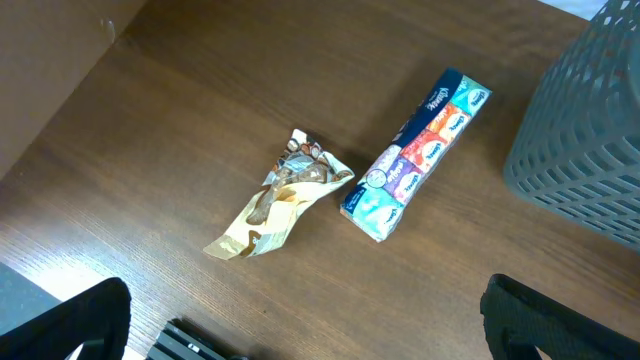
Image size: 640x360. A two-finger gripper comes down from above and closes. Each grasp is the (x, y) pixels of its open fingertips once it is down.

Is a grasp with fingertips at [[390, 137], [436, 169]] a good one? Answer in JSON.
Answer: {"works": true}

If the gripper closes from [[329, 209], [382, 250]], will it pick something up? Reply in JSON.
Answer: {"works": false, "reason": "off_balance"}

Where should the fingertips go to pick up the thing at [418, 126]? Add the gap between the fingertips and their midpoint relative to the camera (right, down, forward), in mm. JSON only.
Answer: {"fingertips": [[388, 135], [439, 171]], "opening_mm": 89, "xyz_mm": [133, -40, 467]}

